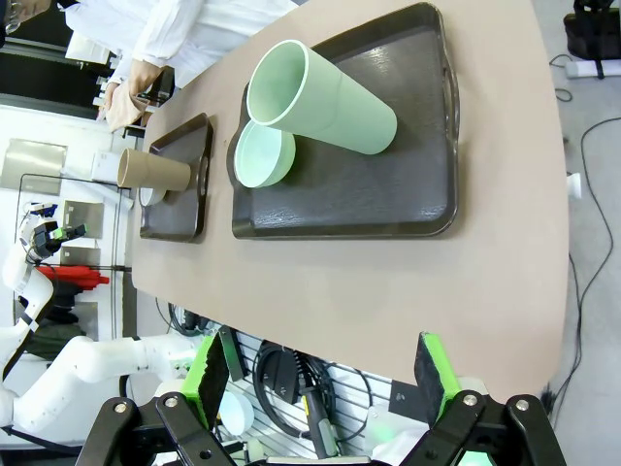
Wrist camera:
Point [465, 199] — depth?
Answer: That's 33.8 centimetres.
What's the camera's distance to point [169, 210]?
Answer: I'd say 85.2 centimetres.
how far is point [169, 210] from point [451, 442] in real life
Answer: Somewhere around 88.8 centimetres.
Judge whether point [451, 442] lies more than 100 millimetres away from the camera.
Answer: No.
